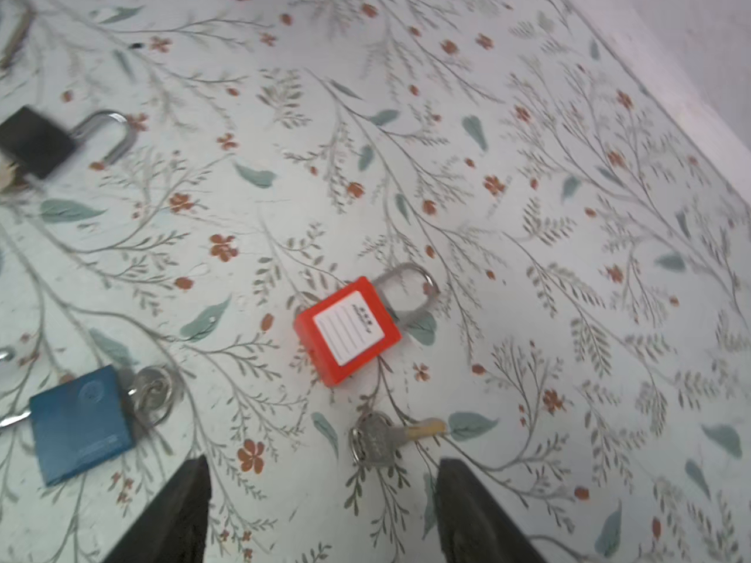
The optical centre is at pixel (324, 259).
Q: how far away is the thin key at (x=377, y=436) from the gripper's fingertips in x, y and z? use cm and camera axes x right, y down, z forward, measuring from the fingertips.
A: (2.8, 3.8, 11.2)
